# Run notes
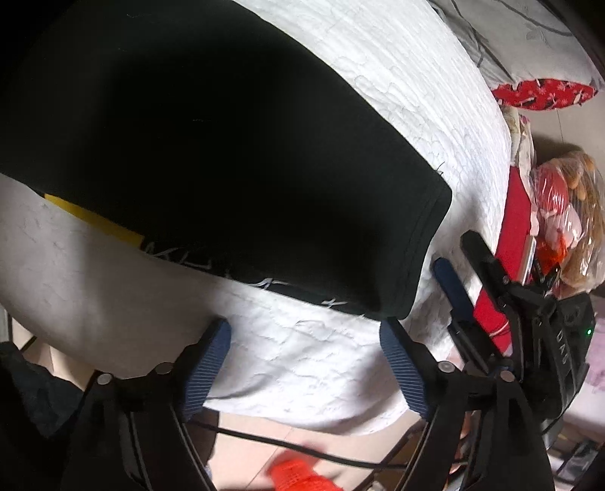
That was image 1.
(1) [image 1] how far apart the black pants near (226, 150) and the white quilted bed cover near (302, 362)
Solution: 11.7 cm.
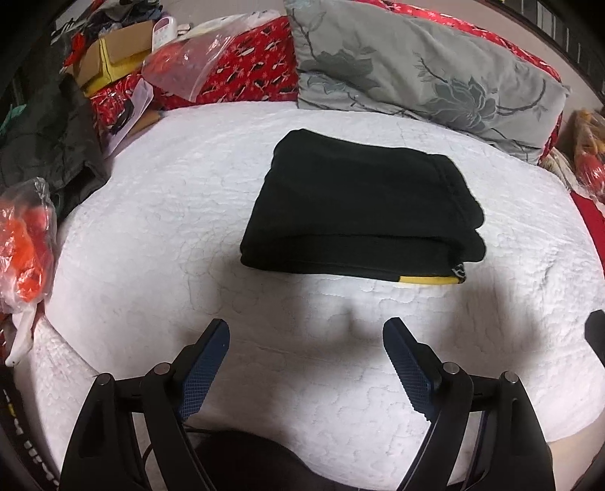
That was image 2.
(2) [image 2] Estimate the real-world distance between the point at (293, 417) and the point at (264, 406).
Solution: 2.4 cm.
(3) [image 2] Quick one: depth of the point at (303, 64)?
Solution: 36.5 cm.
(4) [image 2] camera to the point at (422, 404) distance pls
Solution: 6.8 cm.
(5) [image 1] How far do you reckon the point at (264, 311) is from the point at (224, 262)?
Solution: 3.2 cm.
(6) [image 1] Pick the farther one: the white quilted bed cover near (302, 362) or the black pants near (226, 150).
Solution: The white quilted bed cover.
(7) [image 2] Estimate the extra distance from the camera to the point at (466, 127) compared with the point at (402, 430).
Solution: 22.6 cm.
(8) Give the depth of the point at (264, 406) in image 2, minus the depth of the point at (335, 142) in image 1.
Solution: 5.2 cm.
